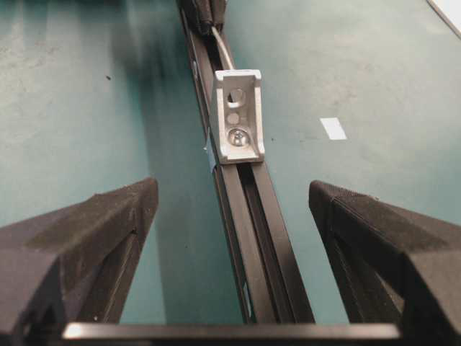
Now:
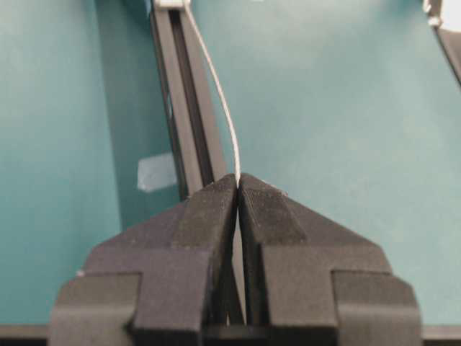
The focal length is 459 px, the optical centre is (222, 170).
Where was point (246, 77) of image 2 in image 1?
hidden
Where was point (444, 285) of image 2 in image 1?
out of view
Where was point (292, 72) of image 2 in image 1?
hidden
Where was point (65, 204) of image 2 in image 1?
out of view
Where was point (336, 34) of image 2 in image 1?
[442, 173]
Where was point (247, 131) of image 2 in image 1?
hidden
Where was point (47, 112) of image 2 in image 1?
hidden
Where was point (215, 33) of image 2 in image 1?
[293, 185]
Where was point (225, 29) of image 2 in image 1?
[304, 179]
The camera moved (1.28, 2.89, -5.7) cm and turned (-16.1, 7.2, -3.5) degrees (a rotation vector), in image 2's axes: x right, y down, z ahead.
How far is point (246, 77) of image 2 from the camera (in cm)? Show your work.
Same point in image 1: hidden, so can't triangulate
Estimated depth ≈ 28.0 cm
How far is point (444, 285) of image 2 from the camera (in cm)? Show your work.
Same point in image 1: out of view, so can't triangulate
Estimated depth ≈ 25.0 cm
